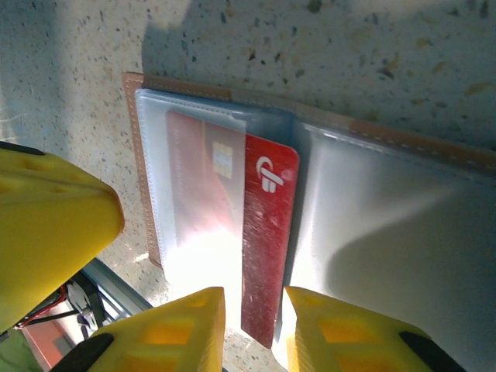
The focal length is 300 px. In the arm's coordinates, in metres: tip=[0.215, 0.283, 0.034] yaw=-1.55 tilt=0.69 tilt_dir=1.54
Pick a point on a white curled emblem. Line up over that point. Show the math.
White curled emblem: pixel (269, 175)
Going straight down, the gripper lands at: (276, 280)
Gap right in the picture ≈ -0.003 m
Gap up in the picture ≈ 0.037 m
Picture right, in the arm's axes = (cos(yaw), sin(yaw)) = (cos(-1.55), sin(-1.55)) = (0.021, -1.000)
Picture up, in the arm's axes = (-sin(yaw), cos(yaw)) = (1.000, 0.021)
Move = gap right · picture right + gap up · picture up = -0.003 · (0.021, -1.000) + 0.037 · (1.000, 0.021) = (0.037, 0.004) m
Target = tip + move = (0.215, 0.283) + (0.037, 0.004) = (0.252, 0.287) m
Length of the move = √(0.037² + 0.004²) = 0.037 m
Lined up before the move (within 0.02 m)? 0.037 ≥ 0.02, so no
